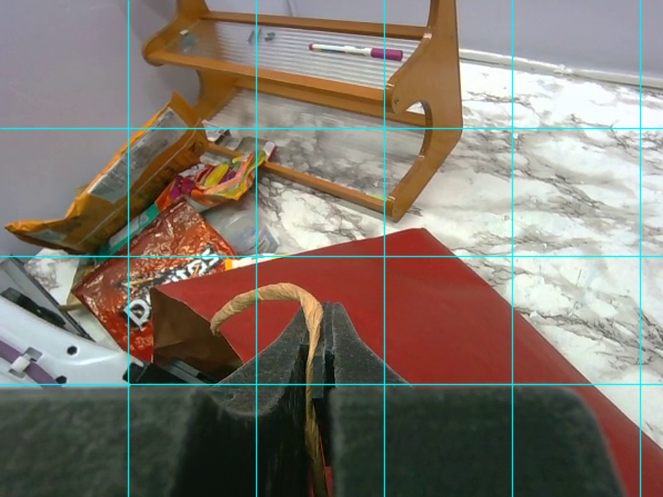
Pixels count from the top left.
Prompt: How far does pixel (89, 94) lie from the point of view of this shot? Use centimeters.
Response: That's 75.0 centimetres.

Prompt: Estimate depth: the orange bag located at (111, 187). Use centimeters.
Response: I'd estimate 57.2 centimetres.

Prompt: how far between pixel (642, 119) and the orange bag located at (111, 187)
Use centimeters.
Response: Around 69.8 centimetres.

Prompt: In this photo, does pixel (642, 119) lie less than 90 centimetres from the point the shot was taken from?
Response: yes

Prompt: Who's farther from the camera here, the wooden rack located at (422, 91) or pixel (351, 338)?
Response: The wooden rack located at (422, 91), by depth.

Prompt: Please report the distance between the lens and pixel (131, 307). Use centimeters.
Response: Roughly 50.4 centimetres.

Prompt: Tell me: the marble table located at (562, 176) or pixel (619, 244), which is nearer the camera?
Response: Pixel (619, 244) sits closer.

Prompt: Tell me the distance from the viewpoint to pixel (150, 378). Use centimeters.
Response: About 28.7 centimetres.

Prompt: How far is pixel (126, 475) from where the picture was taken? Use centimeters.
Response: Depth: 3.0 centimetres.

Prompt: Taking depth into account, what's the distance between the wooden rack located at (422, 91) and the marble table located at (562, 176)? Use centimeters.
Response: ~20.8 centimetres

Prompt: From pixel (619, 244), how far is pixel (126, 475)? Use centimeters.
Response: Around 54.2 centimetres.

